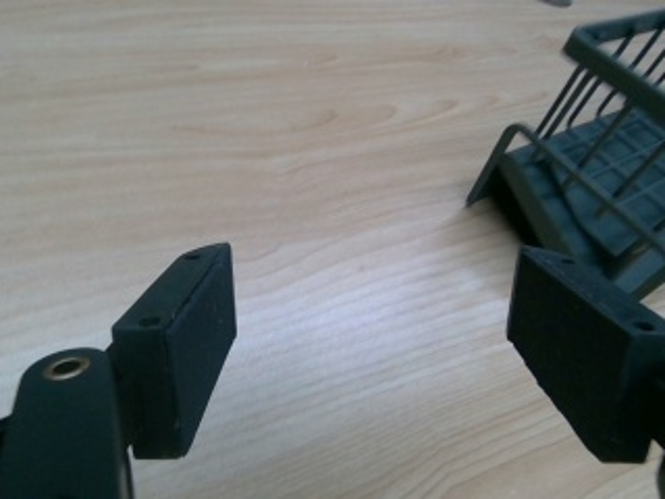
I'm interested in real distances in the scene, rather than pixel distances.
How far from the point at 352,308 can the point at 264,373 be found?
0.049m

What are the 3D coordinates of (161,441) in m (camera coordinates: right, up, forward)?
(-0.027, -0.030, 0.070)

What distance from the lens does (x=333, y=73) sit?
0.312 meters

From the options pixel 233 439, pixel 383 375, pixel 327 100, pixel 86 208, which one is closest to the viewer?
pixel 233 439

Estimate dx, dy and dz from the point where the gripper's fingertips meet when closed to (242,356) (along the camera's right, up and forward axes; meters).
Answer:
(-0.046, -0.036, 0.070)

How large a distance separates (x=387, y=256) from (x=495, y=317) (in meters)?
0.059

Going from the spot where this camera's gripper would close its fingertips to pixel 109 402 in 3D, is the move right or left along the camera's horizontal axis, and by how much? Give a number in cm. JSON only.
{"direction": "left", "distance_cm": 3.7}

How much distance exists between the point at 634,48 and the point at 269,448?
47.1cm

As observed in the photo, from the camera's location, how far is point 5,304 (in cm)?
17.9

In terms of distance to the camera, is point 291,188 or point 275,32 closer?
point 291,188

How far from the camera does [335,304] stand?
0.205m

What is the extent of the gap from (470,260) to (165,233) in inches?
6.00

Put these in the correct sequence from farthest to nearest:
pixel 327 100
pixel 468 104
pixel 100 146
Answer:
pixel 468 104 → pixel 327 100 → pixel 100 146

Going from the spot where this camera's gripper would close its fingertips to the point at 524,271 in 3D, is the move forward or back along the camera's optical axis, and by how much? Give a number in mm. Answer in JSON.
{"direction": "back", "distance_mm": 22}

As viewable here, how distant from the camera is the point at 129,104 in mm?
259

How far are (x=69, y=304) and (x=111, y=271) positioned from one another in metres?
0.021

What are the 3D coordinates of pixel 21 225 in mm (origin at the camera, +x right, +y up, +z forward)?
(-139, 11, 200)

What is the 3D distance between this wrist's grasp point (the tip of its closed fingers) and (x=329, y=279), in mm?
100

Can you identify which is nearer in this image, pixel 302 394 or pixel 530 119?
pixel 302 394

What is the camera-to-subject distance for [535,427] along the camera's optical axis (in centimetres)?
18.8

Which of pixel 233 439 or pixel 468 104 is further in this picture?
pixel 468 104

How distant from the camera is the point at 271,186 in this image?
0.240 meters

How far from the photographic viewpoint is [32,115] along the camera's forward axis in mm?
241

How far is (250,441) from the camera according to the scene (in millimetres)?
166

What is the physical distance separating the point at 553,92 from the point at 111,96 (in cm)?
31.4

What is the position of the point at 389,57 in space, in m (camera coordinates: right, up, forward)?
(0.043, 0.144, 0.337)

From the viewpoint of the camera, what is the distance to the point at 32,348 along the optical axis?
0.171 m
